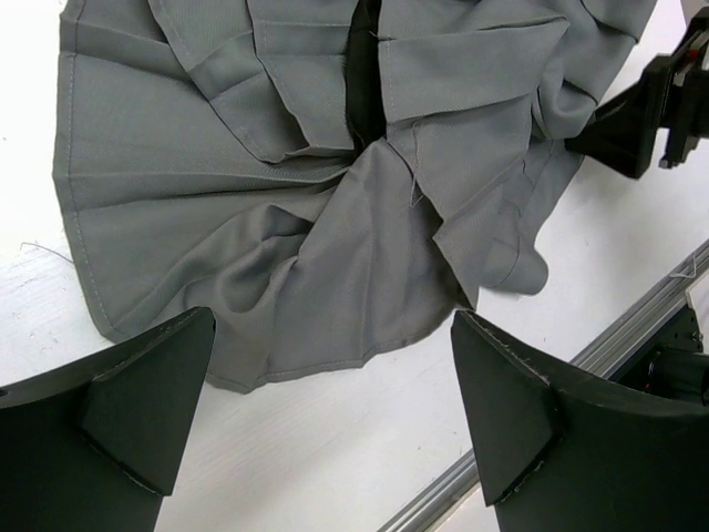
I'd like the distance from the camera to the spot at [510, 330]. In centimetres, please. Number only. 40.5
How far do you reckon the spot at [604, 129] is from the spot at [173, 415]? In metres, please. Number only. 0.413
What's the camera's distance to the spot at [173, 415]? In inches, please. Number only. 4.7
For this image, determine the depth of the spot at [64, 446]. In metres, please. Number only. 0.073
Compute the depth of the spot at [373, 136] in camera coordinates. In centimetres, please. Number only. 28.2
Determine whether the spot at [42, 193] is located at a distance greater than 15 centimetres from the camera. Yes
